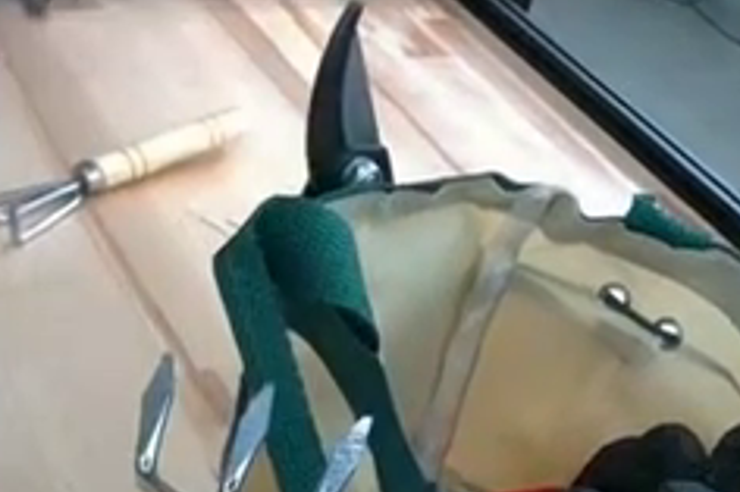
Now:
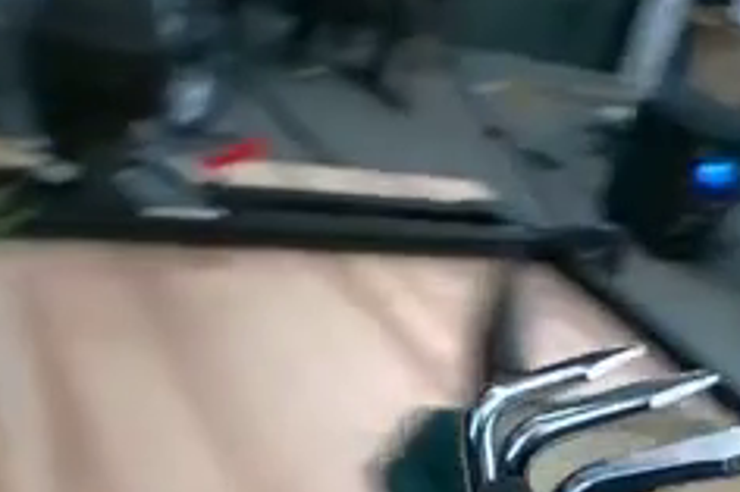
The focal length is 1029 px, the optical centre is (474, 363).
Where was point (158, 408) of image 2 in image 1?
[20, 175]
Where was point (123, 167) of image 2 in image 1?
out of view
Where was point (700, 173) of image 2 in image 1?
out of view
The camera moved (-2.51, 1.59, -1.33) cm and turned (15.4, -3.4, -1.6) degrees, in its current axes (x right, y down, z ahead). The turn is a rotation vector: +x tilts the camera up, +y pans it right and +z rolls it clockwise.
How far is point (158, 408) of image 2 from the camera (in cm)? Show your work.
In image 1: (20, 175)
Lens distortion: small
Corrected for the turn = (20, 175) rotated by (-15.4, 3.4, 1.6) degrees = (98, 444)
Disparity in x = 98 − 158 = -60 px
Pixels from centre = 98 − 474 = -376 px
Depth = (focal length × move right − pixels from centre × move ahead) / disparity = (1029 × (-2.51) − (-376) × (-1.33)) / (-60) = (-2582.79 − 500.08) / (-60) = -3082.87 / (-60) = 51.4 cm
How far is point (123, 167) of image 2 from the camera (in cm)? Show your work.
In image 1: out of view, so can't triangulate
Estimated depth ≈ 66.7 cm
